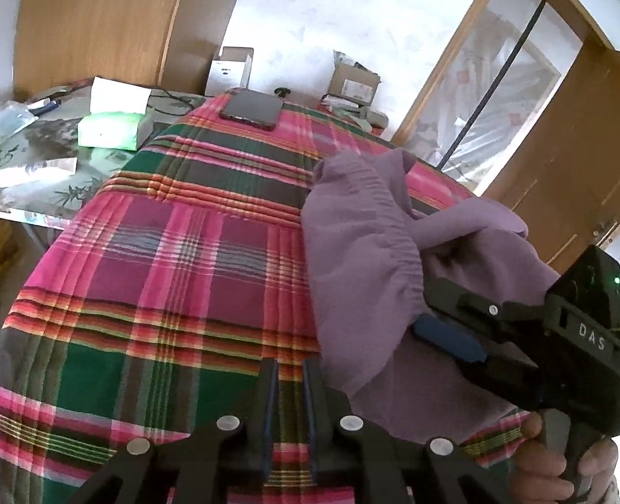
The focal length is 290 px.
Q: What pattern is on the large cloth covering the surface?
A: Multicoloured plaid
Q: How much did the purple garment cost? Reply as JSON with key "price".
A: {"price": "can't tell from the photo"}
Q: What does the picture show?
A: A hand-held gripper holds a purple garment over a plaid-covered surface, with a phone, boxes and a side table in the background.
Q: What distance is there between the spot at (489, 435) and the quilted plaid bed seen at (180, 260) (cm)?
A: 28.4 centimeters
